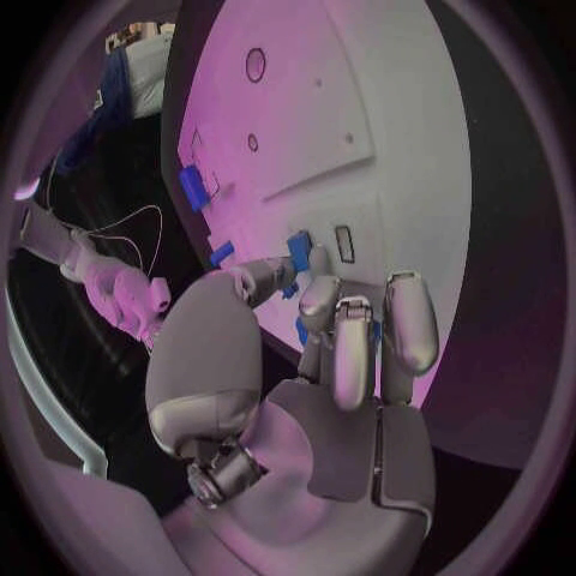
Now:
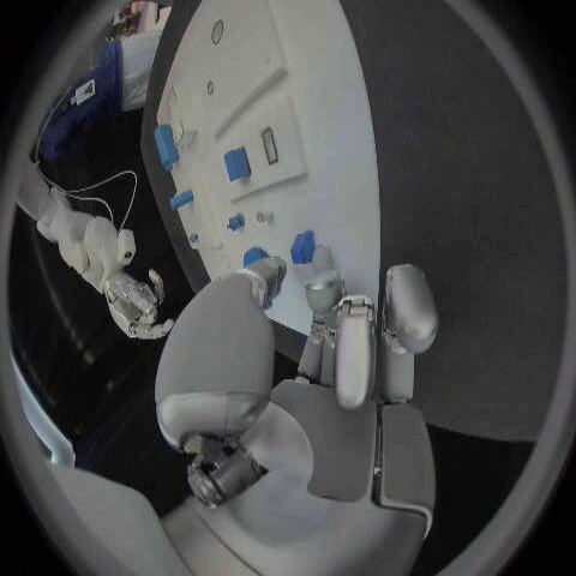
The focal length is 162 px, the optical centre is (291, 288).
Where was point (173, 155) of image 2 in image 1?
[205, 202]
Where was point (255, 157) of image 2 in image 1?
[323, 248]
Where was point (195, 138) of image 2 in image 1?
[232, 190]
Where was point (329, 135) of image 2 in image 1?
[418, 253]
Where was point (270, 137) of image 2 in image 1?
[346, 236]
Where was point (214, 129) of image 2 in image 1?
[261, 194]
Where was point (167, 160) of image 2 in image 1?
[198, 206]
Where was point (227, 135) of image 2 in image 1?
[280, 204]
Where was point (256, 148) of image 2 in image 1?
[325, 239]
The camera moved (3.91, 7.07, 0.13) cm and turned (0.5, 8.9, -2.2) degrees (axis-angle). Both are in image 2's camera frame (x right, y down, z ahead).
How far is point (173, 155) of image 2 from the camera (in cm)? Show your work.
Match in image 1: (205, 202)
Lens distortion: too large to triangulate
Estimated depth ≈ 20.2 cm
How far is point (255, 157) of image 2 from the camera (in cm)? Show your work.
Match in image 1: (323, 248)
Lens distortion: too large to triangulate
Estimated depth ≈ 12.7 cm
